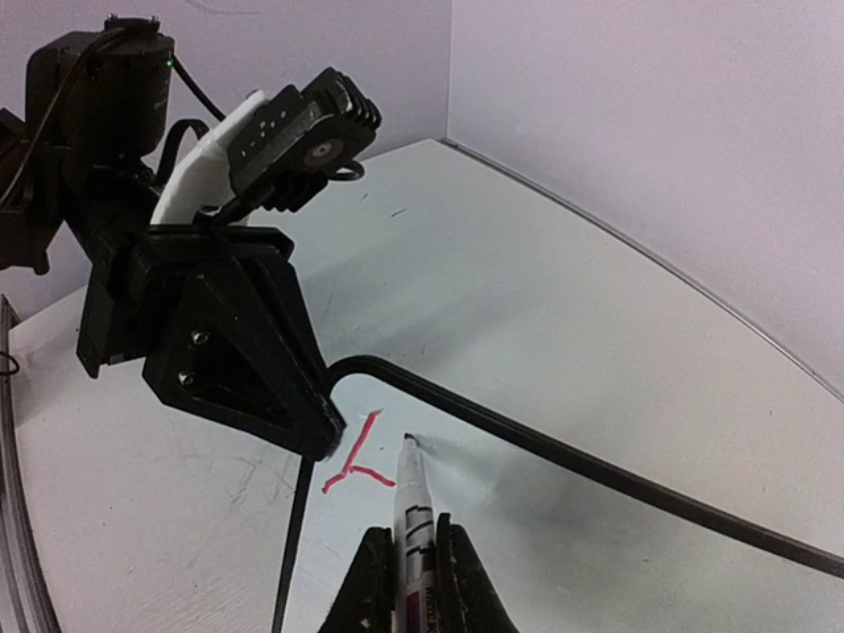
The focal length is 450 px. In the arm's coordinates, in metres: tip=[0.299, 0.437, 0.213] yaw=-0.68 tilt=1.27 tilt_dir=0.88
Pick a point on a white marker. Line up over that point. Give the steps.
White marker: pixel (417, 616)
Going straight down, the gripper lands: below the image
Offset right in the image ≈ -0.002 m
Offset up in the image ≈ -0.021 m (measured parallel to the ground, though from here the point appears above the landing spot)
Image right, in the arm's axes = (cos(yaw), sin(yaw)) = (cos(-0.68), sin(-0.68)) = (0.778, -0.629)
Image up, in the arm's axes = (-sin(yaw), cos(yaw)) = (0.629, 0.778)
Move = offset right × image right + offset up × image up = -0.002 × (0.778, -0.629) + (-0.021) × (0.629, 0.778) = (-0.015, -0.015) m
Target = tip + move = (0.299, 0.437) + (-0.015, -0.015) = (0.284, 0.422) m
Distance to move = √((-0.015)² + (-0.015)²) = 0.021 m
Lined up before the move (within 0.02 m)? 0.021 ≥ 0.02, so no
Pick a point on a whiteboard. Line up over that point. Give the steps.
Whiteboard: pixel (578, 557)
Going straight down, the gripper lands: below the image
Offset right in the image ≈ 0.050 m
Offset up in the image ≈ 0.005 m
Image right, in the arm's axes = (cos(yaw), sin(yaw)) = (cos(-0.68), sin(-0.68)) = (0.778, -0.629)
Image up, in the arm's axes = (-sin(yaw), cos(yaw)) = (0.629, 0.778)
Move = offset right × image right + offset up × image up = 0.050 × (0.778, -0.629) + 0.005 × (0.629, 0.778) = (0.042, -0.028) m
Target = tip + move = (0.299, 0.437) + (0.042, -0.028) = (0.341, 0.409) m
Distance to move = √(0.042² + (-0.028)²) = 0.050 m
Lined up before the move (within 0.02 m)? 0.050 ≥ 0.02, so no
